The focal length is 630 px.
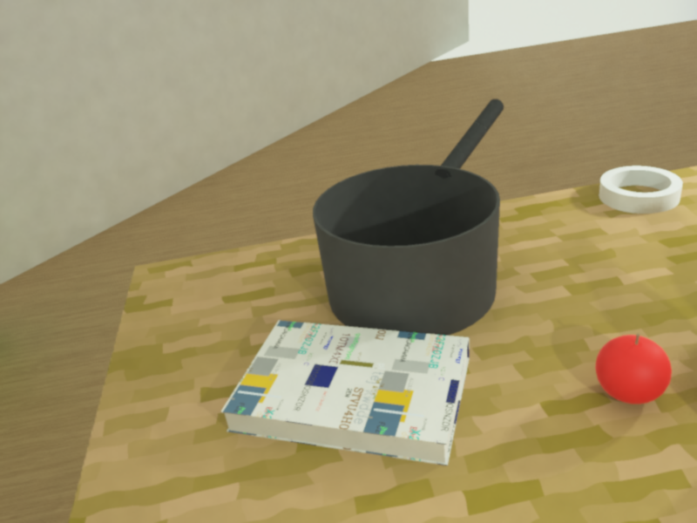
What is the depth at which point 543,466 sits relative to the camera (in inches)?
19.54

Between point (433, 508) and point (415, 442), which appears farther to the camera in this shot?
point (415, 442)

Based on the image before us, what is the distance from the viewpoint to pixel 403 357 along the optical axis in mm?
590

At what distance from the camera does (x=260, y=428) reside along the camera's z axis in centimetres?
55.4

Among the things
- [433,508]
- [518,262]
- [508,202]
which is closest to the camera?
[433,508]

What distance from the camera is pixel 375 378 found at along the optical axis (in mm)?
569

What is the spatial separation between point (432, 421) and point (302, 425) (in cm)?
11.1

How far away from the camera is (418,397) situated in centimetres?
54.3

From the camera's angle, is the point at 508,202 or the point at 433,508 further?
the point at 508,202

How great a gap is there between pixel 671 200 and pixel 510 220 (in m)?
0.206

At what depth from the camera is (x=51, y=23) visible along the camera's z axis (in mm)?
2556

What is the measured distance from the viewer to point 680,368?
0.573 metres

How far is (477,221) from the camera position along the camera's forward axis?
2.405 ft

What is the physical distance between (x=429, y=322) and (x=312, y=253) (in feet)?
0.808

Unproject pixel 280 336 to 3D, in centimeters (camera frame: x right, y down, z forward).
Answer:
(-6.9, 7.7, 64.0)

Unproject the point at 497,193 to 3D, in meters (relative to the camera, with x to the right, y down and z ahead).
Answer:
(0.158, -0.072, 0.662)

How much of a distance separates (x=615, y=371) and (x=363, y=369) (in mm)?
217

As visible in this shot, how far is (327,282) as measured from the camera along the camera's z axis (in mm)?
690

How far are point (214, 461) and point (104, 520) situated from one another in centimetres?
9.6

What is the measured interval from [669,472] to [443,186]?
0.394 metres

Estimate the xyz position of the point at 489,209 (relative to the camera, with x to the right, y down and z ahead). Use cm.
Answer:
(15.7, -5.8, 69.9)

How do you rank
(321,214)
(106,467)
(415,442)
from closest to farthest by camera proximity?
1. (415,442)
2. (106,467)
3. (321,214)

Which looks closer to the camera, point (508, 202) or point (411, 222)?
point (411, 222)
